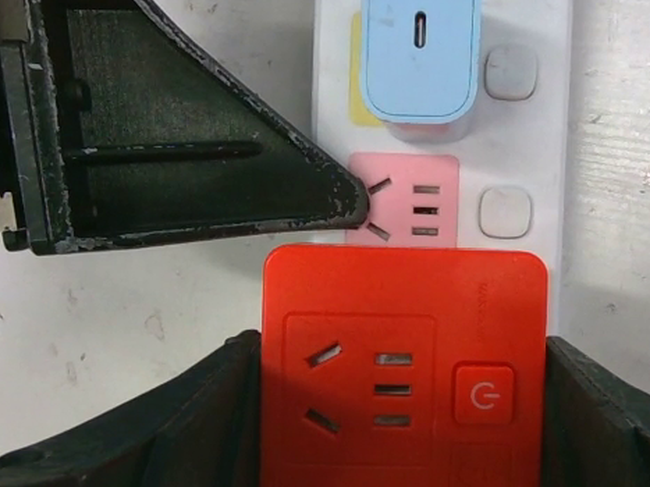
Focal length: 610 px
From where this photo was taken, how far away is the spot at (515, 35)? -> 17.9 cm
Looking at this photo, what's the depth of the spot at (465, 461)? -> 11.9 cm
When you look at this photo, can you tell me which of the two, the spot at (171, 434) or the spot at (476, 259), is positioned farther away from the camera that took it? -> The spot at (476, 259)
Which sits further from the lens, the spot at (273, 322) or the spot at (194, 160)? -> The spot at (194, 160)
